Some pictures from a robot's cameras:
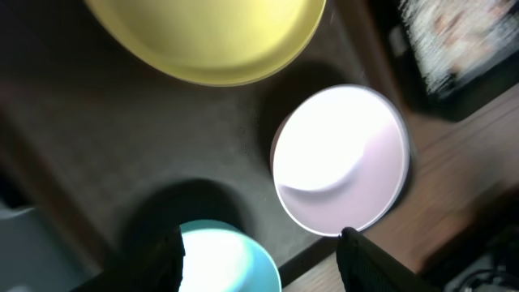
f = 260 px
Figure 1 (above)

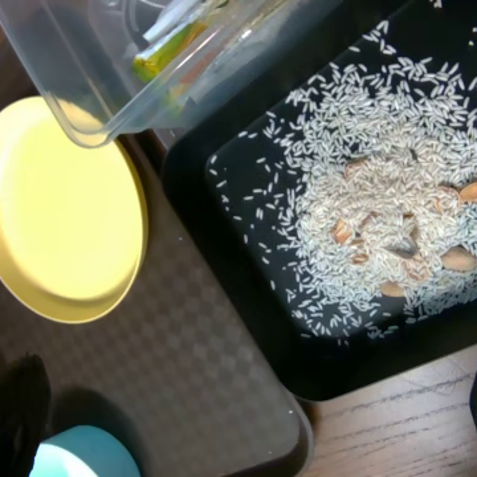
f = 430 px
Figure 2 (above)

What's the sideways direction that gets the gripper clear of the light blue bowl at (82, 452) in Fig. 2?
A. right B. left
A. right
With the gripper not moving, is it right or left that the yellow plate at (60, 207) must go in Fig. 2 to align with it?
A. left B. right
B. right
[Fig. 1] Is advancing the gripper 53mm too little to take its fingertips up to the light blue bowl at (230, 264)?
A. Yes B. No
A. Yes
